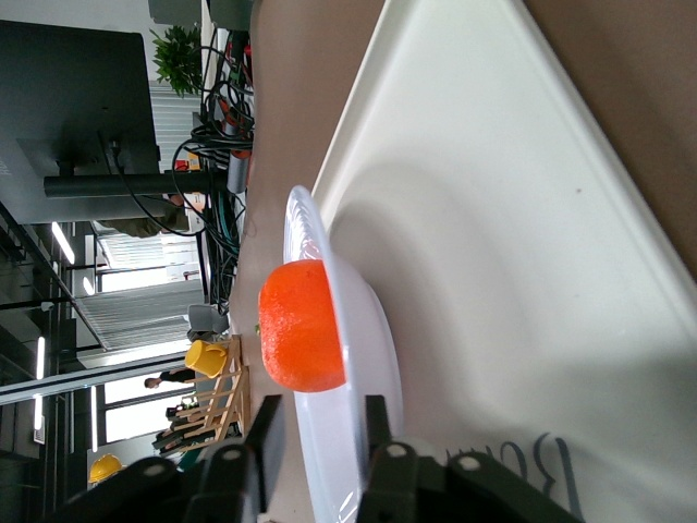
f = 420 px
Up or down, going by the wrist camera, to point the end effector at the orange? up
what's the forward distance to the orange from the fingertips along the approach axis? 0.05 m
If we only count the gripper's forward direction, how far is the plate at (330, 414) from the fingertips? 0.13 m
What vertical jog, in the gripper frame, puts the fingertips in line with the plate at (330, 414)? 0.06 m down
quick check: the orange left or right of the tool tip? left
